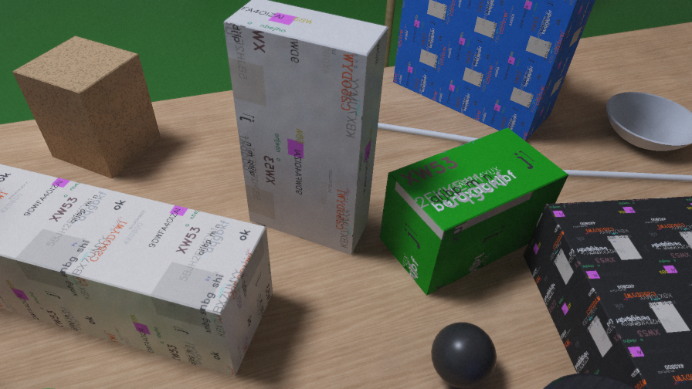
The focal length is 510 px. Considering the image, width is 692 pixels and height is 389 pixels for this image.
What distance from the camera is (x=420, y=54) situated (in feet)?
1.746

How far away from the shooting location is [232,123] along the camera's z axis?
0.511m

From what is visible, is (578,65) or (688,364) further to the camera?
(578,65)

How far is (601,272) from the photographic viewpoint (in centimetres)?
31.9

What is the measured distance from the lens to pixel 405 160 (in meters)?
0.480

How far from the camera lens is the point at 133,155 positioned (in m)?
0.461

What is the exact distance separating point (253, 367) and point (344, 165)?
143mm

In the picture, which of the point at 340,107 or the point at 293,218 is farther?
the point at 293,218

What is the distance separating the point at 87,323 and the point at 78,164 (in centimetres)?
18.2

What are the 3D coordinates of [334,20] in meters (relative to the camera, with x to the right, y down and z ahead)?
(-0.007, -0.103, 0.302)

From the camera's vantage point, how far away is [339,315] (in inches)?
14.09

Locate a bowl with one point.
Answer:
[650,121]

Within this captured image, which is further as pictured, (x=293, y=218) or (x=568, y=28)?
(x=568, y=28)

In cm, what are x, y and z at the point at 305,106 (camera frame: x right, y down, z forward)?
(-2.5, -5.5, 31.5)

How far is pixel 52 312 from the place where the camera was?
33.0cm

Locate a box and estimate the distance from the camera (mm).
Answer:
[306, 117], 321 mm

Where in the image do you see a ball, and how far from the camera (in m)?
(463,355), 0.300 m

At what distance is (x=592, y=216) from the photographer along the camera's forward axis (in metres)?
0.355

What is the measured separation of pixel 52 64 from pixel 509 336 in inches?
16.06

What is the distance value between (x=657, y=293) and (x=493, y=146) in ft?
0.477
